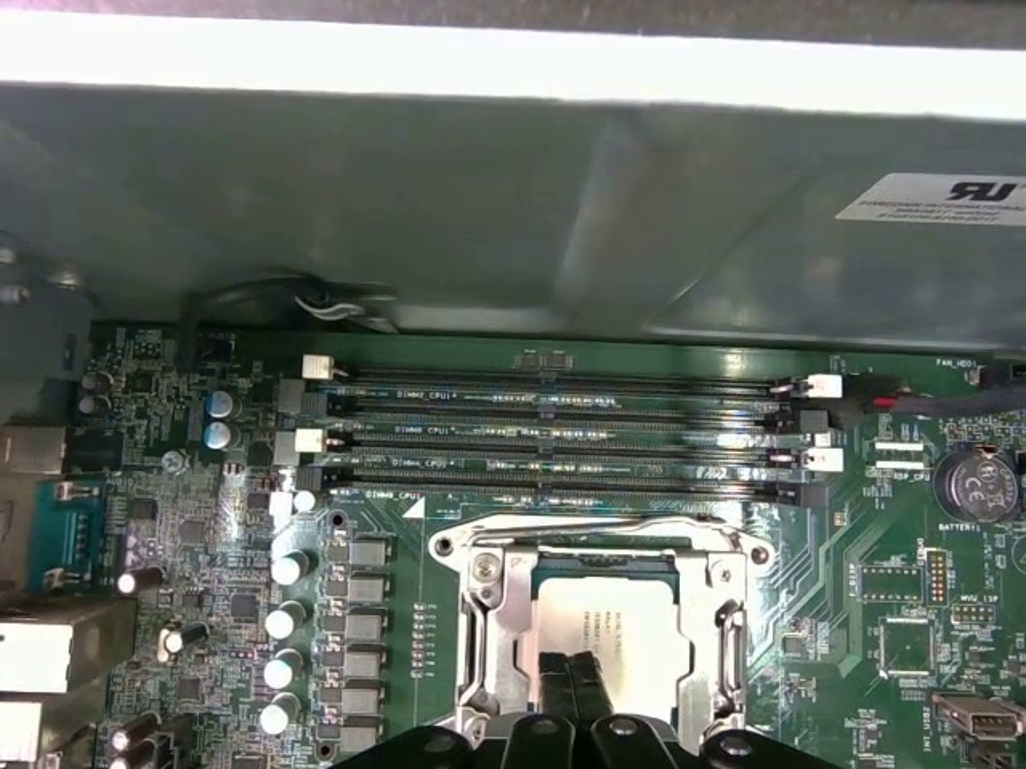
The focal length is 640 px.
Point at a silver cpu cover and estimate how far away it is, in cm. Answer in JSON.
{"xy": [653, 604], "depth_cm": 18.0}
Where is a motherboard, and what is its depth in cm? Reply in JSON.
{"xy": [279, 487], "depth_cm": 18.9}
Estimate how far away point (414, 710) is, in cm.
18.3
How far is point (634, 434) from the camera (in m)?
0.19
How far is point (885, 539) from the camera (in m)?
0.19
